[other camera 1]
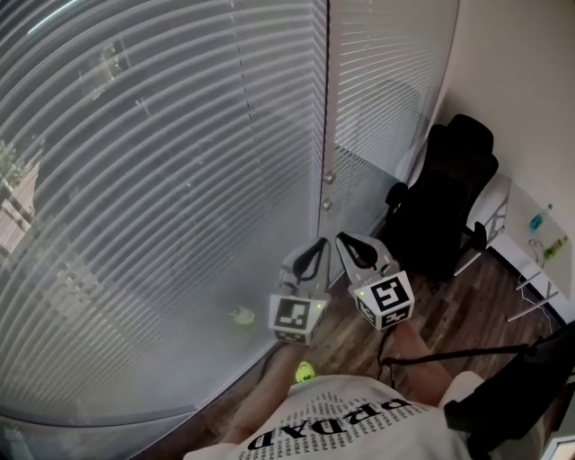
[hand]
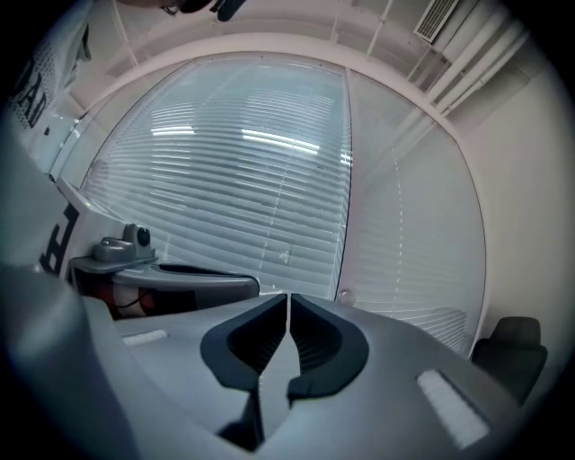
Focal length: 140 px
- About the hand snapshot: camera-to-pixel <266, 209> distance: 0.265 m
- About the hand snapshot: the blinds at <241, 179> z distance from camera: 0.273 m
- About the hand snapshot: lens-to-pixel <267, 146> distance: 0.298 m
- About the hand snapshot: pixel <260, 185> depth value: 0.274 m
